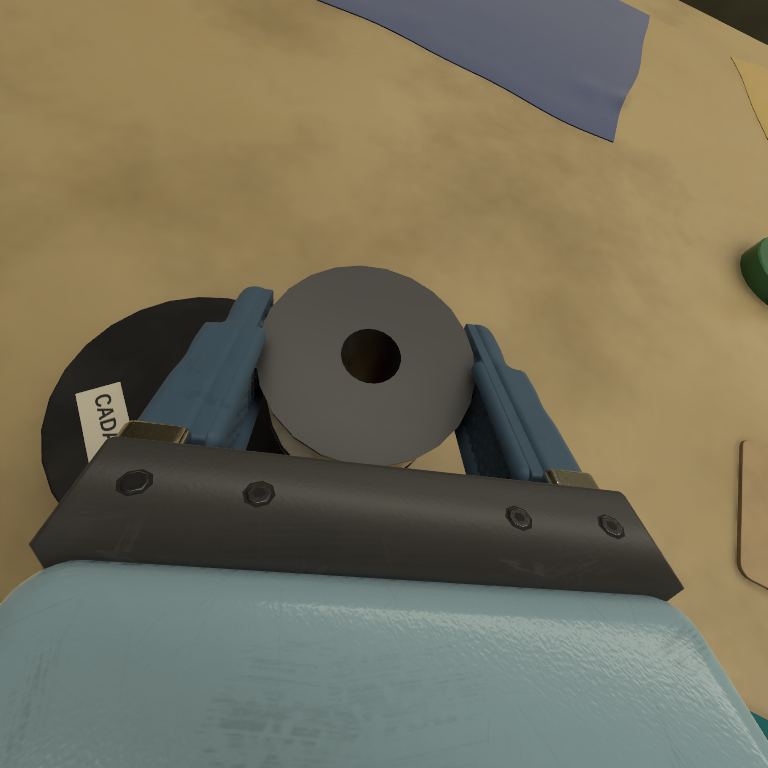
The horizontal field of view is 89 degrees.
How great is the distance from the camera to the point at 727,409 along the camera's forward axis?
294 millimetres

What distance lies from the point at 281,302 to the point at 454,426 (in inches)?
2.72

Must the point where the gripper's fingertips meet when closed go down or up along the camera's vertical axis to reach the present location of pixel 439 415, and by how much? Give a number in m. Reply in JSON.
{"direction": "down", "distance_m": 0.028}

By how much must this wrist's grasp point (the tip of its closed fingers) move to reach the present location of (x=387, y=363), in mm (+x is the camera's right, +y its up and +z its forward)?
(8, -10, -9)

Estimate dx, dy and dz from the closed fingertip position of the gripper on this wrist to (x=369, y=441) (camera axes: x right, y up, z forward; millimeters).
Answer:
(2, -35, -37)

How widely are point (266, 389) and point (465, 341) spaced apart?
0.226ft

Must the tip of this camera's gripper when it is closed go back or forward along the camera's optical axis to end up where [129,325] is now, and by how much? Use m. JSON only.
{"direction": "forward", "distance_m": 0.026}

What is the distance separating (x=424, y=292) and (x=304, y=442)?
2.71 inches

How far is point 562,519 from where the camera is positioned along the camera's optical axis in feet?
0.223

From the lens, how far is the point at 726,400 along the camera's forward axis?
29.7 cm

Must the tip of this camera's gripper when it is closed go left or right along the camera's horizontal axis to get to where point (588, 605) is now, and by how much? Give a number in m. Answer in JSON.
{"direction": "right", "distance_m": 0.036}

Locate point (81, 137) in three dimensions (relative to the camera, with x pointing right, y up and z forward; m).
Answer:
(-0.216, 0.176, 0.277)

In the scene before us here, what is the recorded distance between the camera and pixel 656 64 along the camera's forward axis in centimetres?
49.7

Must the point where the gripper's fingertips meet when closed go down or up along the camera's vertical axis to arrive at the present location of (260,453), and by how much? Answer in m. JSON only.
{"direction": "down", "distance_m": 0.030}

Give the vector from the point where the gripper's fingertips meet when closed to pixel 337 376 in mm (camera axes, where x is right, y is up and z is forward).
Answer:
(-8, -16, -31)

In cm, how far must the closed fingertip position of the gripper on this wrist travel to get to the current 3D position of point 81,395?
12.3

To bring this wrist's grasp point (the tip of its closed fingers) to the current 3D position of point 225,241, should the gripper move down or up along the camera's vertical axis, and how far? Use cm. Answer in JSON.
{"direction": "up", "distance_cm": 8.0}

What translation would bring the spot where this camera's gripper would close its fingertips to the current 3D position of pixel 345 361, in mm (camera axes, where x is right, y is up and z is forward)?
(-8, -9, -5)

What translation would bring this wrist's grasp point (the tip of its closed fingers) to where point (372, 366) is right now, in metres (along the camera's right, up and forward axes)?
(0.002, -0.011, 0.002)

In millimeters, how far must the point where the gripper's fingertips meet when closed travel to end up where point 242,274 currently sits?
148
